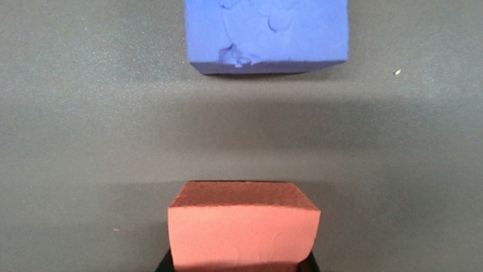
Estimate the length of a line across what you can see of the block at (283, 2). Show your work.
Actual size ≈ 6.0 cm
Edge pixels: (186, 5), (346, 1)
Size in the image = sqrt((346 - 186)^2 + (5 - 1)^2) = 160 px
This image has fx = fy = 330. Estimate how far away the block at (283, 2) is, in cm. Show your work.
Distance from the camera = focal length * actual size / size in the image = 330 * 6.0 / 160 = 12.4 cm
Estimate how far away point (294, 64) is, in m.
0.138
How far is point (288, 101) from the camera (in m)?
0.183
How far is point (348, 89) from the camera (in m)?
0.186
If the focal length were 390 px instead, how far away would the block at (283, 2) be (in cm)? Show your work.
Distance from the camera = focal length * actual size / size in the image = 390 * 6.0 / 160 = 14.6 cm
